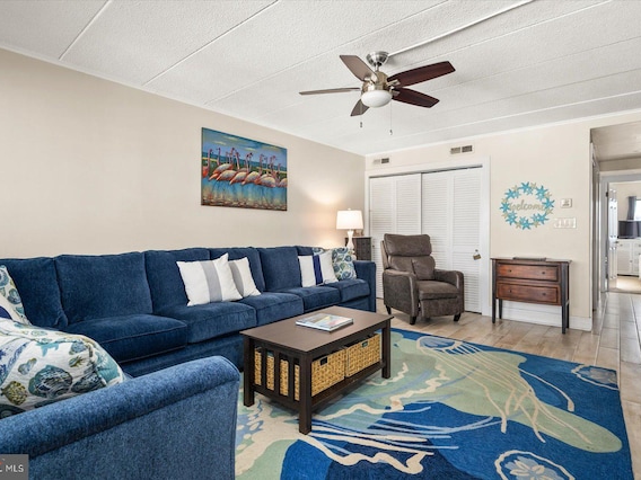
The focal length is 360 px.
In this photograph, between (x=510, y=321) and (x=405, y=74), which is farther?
(x=510, y=321)

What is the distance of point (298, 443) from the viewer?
1.90 meters

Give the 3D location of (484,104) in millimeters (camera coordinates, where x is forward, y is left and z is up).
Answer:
(3792, -1714, 1424)

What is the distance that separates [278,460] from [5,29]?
317 centimetres

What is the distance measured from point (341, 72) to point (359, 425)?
8.69ft

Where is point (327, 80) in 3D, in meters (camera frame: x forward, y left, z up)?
(3.16, -0.06, 1.41)

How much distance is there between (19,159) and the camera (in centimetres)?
259

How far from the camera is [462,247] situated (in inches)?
204

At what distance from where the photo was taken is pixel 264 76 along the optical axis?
3.07 m

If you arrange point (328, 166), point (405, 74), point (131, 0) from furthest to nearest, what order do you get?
point (328, 166) > point (405, 74) > point (131, 0)

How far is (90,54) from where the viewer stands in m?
2.67

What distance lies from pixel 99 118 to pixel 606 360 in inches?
192

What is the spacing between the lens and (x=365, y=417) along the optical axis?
2166 millimetres

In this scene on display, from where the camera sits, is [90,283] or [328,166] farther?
[328,166]

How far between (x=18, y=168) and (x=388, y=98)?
2748 mm

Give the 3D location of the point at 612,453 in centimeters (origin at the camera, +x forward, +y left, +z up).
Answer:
(184, -146, -107)

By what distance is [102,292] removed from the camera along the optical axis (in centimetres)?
260

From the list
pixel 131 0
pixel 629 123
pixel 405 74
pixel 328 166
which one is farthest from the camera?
pixel 328 166

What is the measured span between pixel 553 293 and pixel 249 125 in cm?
398

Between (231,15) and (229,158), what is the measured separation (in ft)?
6.22

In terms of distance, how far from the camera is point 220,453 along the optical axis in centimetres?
102

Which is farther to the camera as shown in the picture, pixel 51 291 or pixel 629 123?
pixel 629 123

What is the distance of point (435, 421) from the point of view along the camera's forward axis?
2128mm
